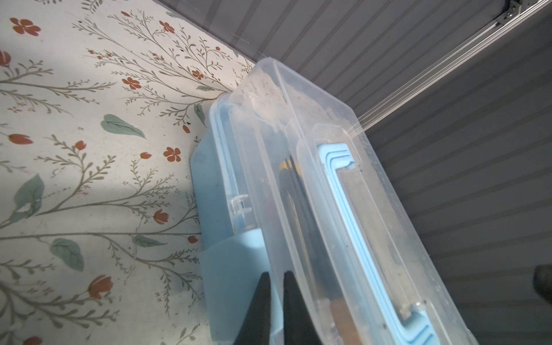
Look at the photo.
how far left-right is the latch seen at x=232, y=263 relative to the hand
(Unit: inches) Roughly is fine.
Left 1 inch
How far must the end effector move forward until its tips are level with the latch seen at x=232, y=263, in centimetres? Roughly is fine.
1 centimetre
